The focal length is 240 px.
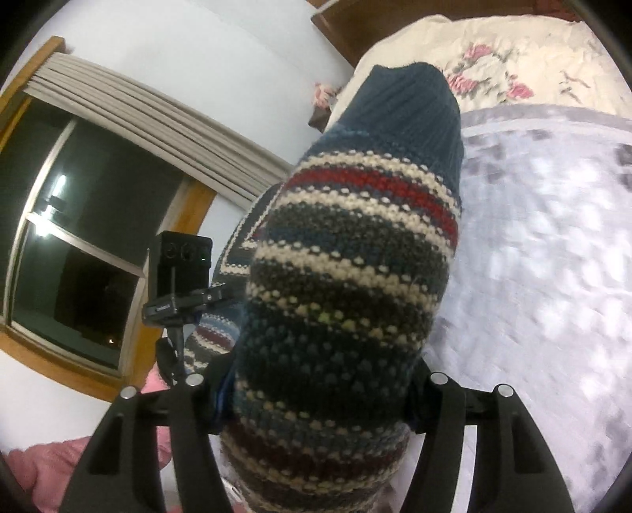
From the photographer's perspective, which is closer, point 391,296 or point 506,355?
point 391,296

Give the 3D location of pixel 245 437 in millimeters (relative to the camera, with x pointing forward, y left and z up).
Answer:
(72, 26, -63)

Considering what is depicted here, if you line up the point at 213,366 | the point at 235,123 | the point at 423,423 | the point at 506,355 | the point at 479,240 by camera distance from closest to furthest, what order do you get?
the point at 423,423
the point at 213,366
the point at 506,355
the point at 479,240
the point at 235,123

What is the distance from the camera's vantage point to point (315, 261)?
7.3cm

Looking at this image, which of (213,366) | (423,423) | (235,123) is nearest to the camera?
(423,423)

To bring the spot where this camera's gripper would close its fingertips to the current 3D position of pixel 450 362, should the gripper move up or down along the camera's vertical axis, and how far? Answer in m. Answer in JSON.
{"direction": "down", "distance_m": 0.036}

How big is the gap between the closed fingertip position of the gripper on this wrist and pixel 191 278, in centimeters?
20.7

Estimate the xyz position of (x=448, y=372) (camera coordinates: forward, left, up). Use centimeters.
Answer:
(15.3, -10.1, -7.9)

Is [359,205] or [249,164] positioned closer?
[359,205]

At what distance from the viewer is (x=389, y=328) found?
0.07 meters

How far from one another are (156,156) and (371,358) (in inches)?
58.03

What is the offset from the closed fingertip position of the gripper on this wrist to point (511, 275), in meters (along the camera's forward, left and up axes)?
(0.010, -0.146, 0.032)

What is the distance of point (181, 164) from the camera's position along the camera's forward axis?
3.364ft

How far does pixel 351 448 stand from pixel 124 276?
4.817ft

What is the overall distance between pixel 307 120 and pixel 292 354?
1985 mm

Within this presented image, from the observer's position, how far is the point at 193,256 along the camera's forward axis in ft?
0.89

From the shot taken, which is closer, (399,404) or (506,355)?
(399,404)

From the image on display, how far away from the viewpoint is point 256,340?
7.8 centimetres

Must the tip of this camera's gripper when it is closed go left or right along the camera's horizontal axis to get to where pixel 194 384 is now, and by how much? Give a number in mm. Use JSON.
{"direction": "left", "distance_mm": 46}

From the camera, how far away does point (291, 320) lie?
0.07 metres

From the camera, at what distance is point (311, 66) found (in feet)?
4.62

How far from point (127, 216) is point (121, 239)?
134 millimetres

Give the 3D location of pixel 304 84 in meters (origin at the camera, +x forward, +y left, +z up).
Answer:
(1.559, 0.091, 1.502)

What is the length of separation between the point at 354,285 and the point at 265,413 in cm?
5.3

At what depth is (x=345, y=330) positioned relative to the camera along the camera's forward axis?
71 mm

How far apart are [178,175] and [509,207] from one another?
145.1 centimetres

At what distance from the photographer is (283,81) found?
4.784 ft
